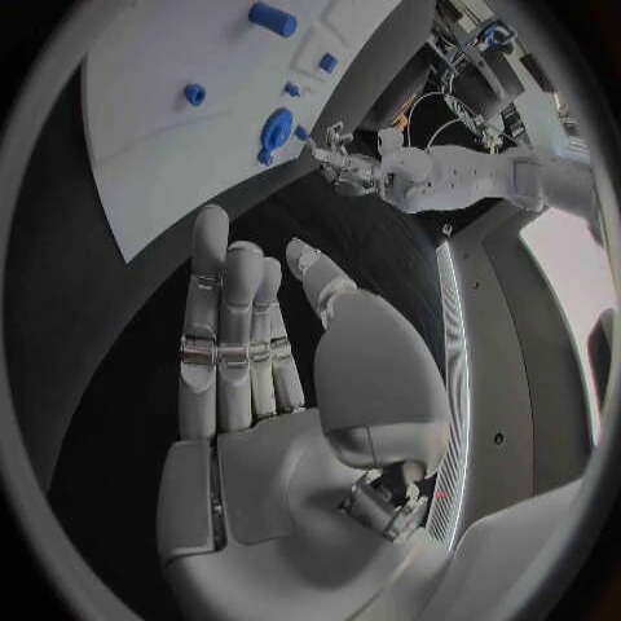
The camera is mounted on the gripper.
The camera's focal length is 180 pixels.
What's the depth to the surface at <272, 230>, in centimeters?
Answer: Around 72 centimeters
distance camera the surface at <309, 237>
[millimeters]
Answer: Around 812 millimeters
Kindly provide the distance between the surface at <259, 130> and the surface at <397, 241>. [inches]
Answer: Around 57 inches
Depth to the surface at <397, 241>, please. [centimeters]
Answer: Around 131 centimeters
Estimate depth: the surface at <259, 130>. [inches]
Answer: Around 7 inches
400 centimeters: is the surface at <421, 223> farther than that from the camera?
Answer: No
